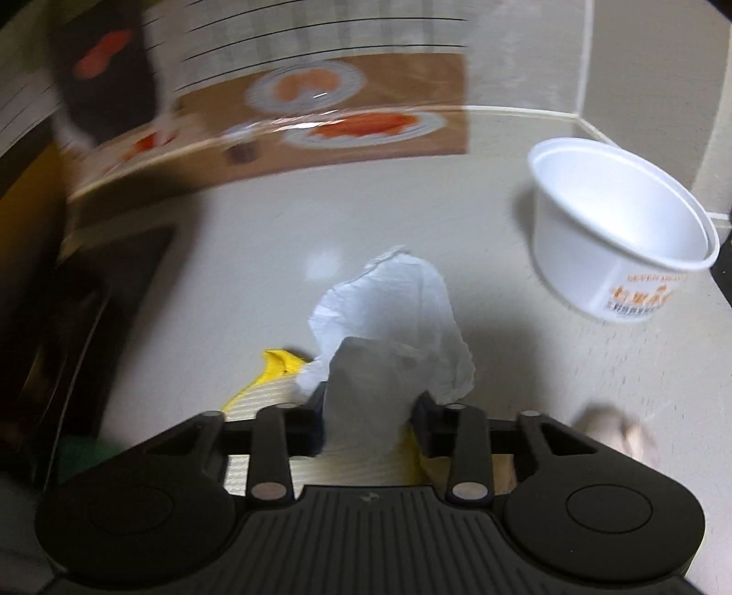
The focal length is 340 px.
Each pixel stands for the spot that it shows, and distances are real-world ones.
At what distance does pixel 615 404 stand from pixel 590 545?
0.161 m

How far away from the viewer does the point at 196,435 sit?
7.6 centimetres

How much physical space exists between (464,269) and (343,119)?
21.0 centimetres

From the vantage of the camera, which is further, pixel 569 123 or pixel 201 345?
pixel 569 123

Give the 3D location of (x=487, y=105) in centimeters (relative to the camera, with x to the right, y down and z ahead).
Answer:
(12.8, -23.0, 31.0)

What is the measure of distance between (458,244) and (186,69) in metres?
0.328

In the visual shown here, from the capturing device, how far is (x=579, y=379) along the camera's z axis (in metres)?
0.172

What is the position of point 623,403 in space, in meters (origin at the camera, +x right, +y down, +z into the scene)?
(0.150, 0.053, 0.157)

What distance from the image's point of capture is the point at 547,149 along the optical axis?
193 mm

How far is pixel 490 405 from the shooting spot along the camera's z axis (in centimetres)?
17.1

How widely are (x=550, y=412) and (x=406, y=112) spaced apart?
1.010 ft

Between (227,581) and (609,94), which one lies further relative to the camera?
(609,94)

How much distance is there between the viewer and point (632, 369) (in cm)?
16.9

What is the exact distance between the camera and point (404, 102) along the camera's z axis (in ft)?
1.006

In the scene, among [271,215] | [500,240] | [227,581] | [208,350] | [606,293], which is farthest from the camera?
[271,215]

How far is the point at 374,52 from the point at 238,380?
317mm

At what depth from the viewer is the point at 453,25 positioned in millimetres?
239

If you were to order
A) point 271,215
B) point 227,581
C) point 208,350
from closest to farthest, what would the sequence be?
point 227,581, point 208,350, point 271,215

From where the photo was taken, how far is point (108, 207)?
34.8 centimetres

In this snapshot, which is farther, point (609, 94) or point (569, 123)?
point (569, 123)

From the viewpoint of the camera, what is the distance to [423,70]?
279mm

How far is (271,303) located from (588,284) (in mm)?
206

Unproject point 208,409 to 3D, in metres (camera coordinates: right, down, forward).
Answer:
(-0.097, 0.057, 0.182)
